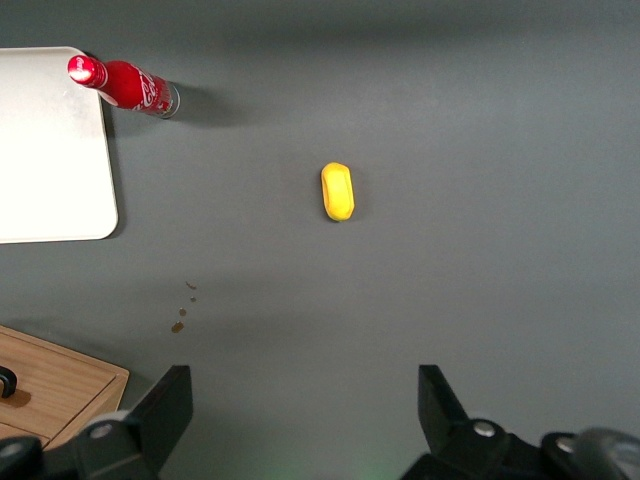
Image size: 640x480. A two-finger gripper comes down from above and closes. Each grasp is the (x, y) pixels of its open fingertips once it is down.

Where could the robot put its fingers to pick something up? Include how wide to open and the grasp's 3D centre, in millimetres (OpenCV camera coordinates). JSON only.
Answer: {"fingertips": [[105, 43], [105, 113]], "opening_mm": 68, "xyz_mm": [-225, -166, 391]}

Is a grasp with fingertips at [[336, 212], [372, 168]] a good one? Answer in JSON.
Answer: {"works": false, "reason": "finger_hits_object"}

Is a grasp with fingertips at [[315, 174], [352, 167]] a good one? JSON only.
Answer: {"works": true}

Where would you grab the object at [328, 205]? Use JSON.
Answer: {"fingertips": [[316, 194], [357, 188]]}

